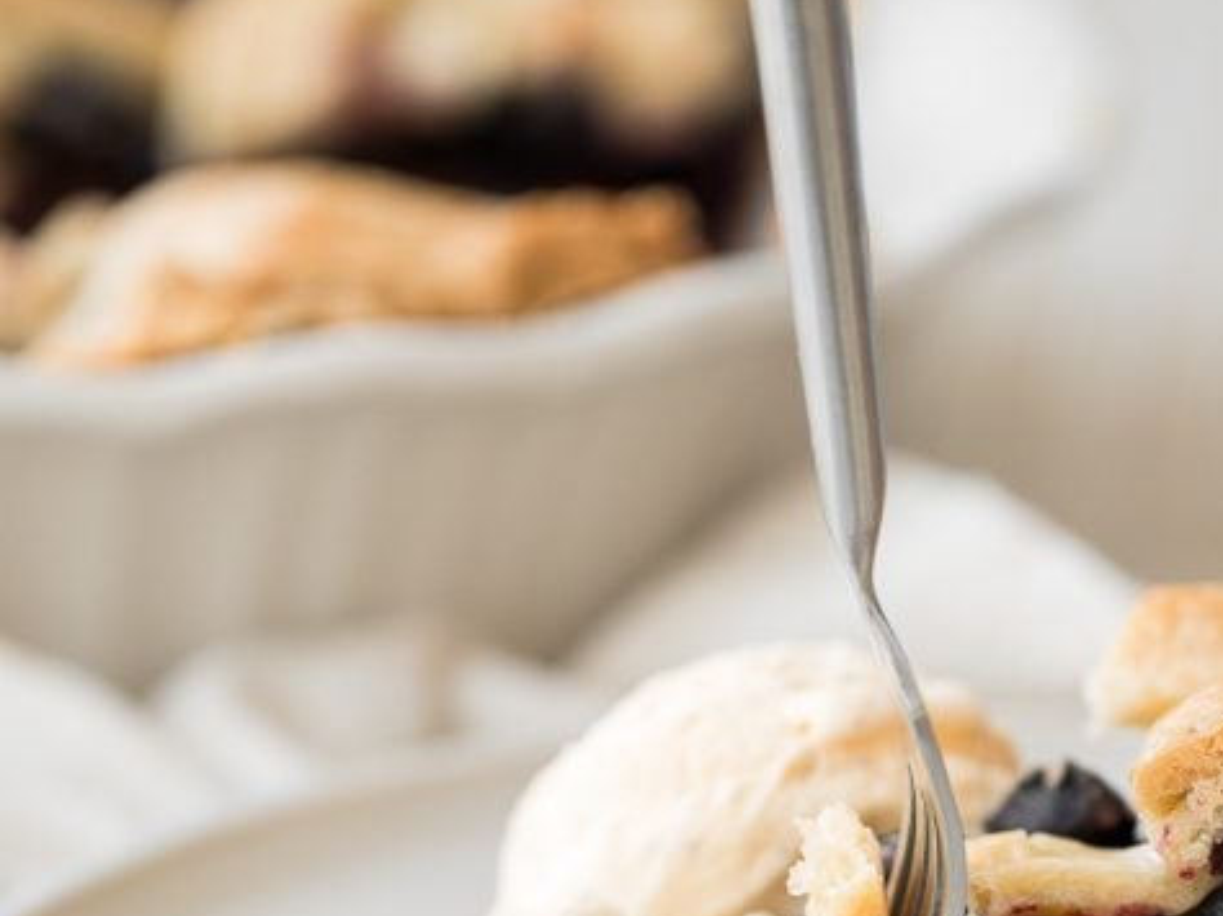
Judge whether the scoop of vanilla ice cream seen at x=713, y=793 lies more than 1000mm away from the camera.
No.
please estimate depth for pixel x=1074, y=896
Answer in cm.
About 42.9cm from the camera.
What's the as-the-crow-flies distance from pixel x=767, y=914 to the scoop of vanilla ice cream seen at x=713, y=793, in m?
Around 0.013m.
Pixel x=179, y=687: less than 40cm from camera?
No.
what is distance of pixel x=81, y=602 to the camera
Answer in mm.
I'd say 598mm.
